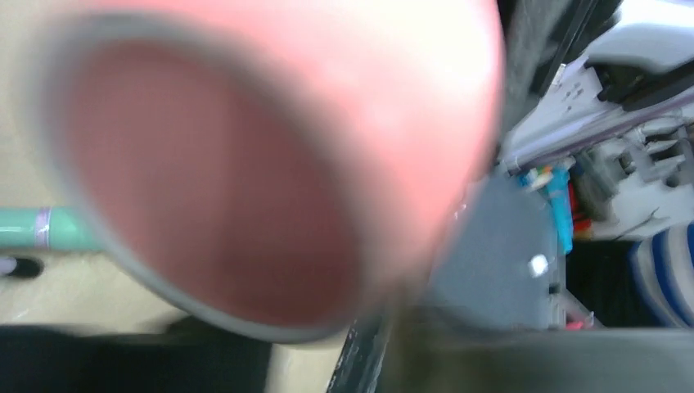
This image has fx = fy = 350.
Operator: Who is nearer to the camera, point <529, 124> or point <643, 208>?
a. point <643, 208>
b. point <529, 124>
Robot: b
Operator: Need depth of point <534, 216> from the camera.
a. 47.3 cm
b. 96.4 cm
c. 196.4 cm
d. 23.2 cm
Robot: b
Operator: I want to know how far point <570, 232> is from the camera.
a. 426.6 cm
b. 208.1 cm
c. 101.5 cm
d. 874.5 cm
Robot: c
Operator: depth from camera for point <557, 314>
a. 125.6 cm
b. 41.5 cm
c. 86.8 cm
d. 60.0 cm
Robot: c
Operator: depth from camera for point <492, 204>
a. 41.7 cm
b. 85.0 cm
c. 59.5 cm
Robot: b
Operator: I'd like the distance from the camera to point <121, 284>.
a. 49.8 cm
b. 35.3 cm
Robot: b
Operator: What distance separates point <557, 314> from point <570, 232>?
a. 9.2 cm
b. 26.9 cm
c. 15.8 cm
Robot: b
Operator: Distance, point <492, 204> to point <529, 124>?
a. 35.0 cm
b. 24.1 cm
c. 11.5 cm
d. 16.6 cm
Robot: a
